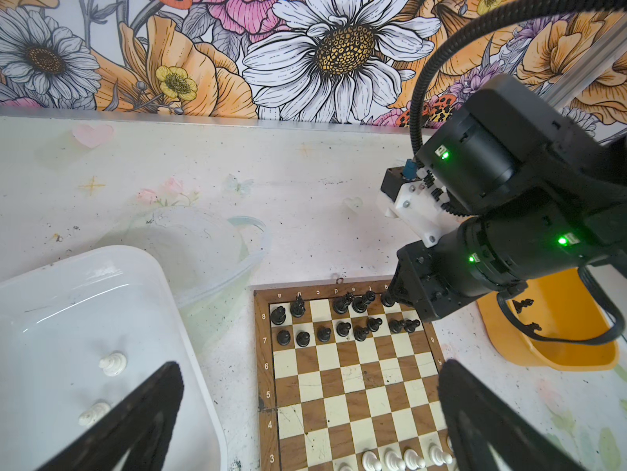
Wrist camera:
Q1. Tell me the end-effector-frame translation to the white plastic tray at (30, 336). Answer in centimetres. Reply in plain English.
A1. The TCP reaches the white plastic tray at (30, 336) after a tool-frame translation of 28.0 centimetres left, 12.3 centimetres down and 13.3 centimetres forward.

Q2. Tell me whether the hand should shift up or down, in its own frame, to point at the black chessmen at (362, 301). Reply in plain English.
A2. In the gripper frame, pointing straight at the black chessmen at (362, 301) requires the gripper to move down.

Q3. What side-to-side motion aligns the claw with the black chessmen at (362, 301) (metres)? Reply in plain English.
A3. Compared with the fingertips, the black chessmen at (362, 301) sits off to the side by 0.068 metres right.

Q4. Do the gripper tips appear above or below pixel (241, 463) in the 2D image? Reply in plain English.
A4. In the 2D image, the gripper tips are above pixel (241, 463).

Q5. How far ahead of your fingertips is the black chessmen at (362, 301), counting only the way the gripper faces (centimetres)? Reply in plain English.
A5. Only counting the approach direction, the black chessmen at (362, 301) is forward of the fingertip plane by 20.7 centimetres.

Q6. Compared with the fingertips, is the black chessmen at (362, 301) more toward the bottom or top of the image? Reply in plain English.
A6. The black chessmen at (362, 301) is closer to the top edge than the fingertips.

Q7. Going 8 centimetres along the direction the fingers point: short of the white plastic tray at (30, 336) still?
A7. Yep

